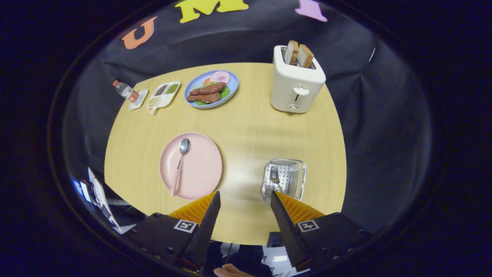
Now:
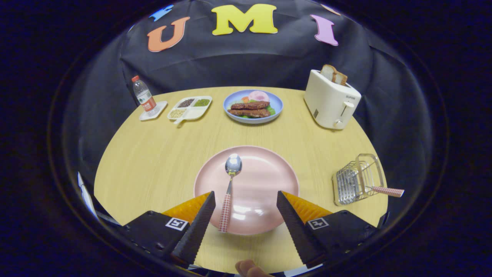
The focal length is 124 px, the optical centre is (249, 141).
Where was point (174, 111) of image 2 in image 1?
[151, 100]
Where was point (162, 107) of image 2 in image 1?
[144, 95]
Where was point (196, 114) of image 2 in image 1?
[166, 101]
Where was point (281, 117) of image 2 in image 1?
[235, 98]
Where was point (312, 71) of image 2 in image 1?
[275, 49]
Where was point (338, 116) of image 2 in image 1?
[292, 101]
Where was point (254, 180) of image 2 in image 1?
[196, 159]
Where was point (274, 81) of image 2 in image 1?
[249, 55]
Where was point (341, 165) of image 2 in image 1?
[282, 154]
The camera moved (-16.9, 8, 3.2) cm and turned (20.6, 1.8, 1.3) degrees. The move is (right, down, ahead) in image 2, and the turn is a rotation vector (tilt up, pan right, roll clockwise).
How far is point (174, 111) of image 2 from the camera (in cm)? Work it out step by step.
In image 1: (151, 100)
Lens distortion: too large to triangulate
Estimated depth ≈ 39.6 cm
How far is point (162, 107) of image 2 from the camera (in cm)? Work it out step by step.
In image 1: (144, 95)
Lens distortion: too large to triangulate
Estimated depth ≈ 43.4 cm
